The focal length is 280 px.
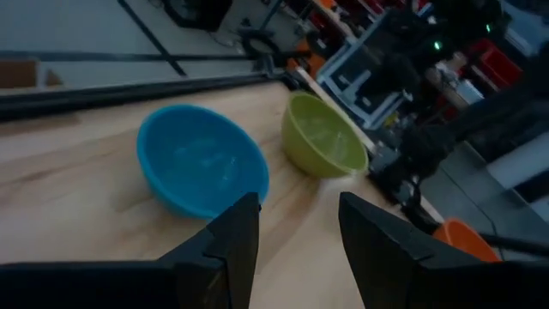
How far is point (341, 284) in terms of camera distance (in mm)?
400

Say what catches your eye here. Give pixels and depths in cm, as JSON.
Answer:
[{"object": "blue bowl", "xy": [202, 167], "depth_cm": 35.6}]

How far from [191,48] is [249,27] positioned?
46.51 inches

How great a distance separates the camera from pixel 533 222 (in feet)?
15.58

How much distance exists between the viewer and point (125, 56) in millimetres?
1773

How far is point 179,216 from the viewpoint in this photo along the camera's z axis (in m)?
0.32

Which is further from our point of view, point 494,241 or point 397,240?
point 494,241

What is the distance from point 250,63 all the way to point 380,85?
256.5cm

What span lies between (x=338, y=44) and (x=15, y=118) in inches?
120.46

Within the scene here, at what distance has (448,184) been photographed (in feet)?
12.59

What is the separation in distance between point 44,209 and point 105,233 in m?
0.05

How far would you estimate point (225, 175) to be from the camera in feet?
1.18

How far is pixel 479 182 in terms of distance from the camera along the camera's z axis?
4.46 meters

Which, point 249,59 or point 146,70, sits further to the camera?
point 249,59

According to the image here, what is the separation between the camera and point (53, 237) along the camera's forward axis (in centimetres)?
23.6

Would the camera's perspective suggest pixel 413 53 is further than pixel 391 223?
Yes

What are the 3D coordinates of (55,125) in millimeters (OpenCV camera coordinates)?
(-240, -34, 298)

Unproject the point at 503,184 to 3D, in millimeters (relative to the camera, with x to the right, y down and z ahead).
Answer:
(3938, 480, 4774)
